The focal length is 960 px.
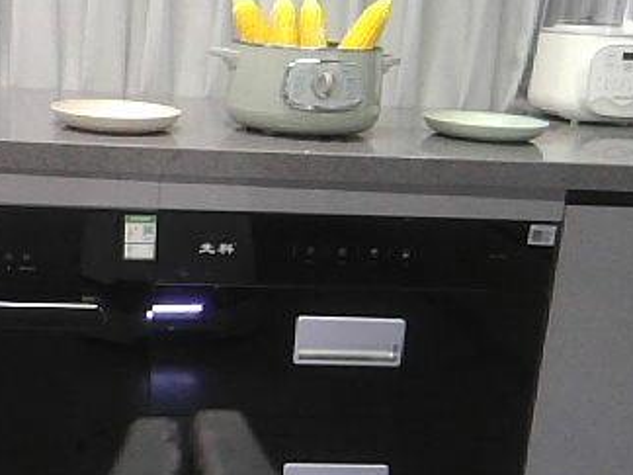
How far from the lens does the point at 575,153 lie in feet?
4.989

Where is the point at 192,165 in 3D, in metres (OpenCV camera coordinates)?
(-0.168, -0.099, 1.312)

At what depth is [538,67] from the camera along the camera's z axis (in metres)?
1.966

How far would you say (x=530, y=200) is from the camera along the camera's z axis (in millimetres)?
1443

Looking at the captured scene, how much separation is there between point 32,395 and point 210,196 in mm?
383

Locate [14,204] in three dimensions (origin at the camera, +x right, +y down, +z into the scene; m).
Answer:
(-0.407, -0.045, 1.273)

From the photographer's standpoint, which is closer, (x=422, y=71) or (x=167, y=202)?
(x=167, y=202)

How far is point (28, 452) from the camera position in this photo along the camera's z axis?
4.486 feet

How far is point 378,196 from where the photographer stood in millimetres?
1389

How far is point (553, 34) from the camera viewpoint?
1918 millimetres

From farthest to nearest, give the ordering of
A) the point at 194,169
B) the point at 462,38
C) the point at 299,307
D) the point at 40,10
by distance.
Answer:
the point at 462,38 > the point at 40,10 > the point at 299,307 > the point at 194,169

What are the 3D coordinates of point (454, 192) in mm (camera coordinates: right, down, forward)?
(193, -63, 1415)

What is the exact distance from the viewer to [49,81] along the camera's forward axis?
1.851 metres

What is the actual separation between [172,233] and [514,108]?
0.965 m

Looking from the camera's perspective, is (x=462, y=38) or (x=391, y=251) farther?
(x=462, y=38)

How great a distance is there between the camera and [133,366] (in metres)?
1.372

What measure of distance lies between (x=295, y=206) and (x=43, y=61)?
29.51 inches

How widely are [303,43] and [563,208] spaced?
1.556ft

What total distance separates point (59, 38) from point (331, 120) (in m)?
0.702

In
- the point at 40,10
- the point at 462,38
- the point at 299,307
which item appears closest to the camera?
the point at 299,307

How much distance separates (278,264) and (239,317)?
0.313 feet

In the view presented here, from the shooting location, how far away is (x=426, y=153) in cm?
141.3

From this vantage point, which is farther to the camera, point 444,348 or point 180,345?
point 444,348
